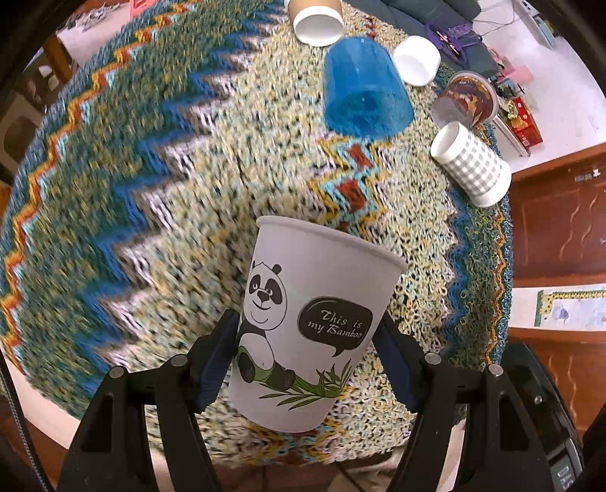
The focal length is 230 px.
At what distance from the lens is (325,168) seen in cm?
16.7

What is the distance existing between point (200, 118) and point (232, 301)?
133 millimetres

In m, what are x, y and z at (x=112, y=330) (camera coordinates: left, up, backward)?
(0.125, -0.051, -0.108)

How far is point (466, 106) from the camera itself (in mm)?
175

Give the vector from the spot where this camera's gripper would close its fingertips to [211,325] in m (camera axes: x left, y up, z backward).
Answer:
(0.057, -0.010, -0.001)

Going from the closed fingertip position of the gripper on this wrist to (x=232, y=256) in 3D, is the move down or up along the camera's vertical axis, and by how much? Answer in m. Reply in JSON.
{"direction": "up", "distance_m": 0.033}

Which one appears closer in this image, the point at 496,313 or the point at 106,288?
the point at 106,288

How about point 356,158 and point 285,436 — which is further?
point 356,158

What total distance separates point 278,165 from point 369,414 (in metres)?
0.21

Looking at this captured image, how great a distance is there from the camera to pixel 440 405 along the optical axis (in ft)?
0.16

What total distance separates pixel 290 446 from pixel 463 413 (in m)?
0.23

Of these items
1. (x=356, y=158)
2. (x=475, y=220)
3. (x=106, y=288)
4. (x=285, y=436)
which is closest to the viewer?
(x=106, y=288)

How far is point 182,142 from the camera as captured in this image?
13.4 centimetres

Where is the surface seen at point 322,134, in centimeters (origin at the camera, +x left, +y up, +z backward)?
(-1.4, 9.6, -17.0)

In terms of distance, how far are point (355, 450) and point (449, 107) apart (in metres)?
0.37

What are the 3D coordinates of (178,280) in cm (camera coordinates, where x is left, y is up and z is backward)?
(7.7, -1.7, -12.7)

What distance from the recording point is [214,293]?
0.13 m

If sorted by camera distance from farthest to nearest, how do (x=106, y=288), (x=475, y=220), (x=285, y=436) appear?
1. (x=475, y=220)
2. (x=285, y=436)
3. (x=106, y=288)

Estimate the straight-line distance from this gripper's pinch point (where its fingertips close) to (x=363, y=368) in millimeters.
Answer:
77

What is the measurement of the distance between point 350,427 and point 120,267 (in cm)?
21.0

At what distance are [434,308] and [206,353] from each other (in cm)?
19.7

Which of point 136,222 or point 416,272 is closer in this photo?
point 136,222

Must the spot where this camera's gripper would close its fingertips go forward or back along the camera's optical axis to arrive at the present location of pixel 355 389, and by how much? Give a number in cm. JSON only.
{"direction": "forward", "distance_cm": 2.7}

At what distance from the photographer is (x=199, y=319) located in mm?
129

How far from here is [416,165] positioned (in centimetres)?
20.1

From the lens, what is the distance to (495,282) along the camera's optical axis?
0.24 meters

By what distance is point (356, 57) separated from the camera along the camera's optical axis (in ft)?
0.43
